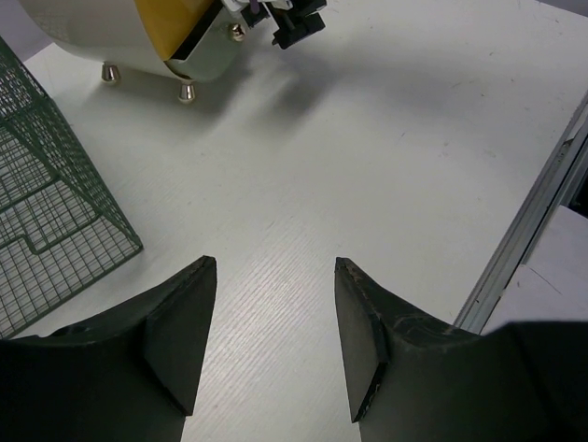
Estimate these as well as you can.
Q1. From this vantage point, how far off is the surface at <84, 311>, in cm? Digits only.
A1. 37.2

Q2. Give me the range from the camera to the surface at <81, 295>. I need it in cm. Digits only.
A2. 38.0

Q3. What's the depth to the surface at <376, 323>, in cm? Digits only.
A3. 8.0

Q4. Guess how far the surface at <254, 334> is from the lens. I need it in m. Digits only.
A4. 0.355

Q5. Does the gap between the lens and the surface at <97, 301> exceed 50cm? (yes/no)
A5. no

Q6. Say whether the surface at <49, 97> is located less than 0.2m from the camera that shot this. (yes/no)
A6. no

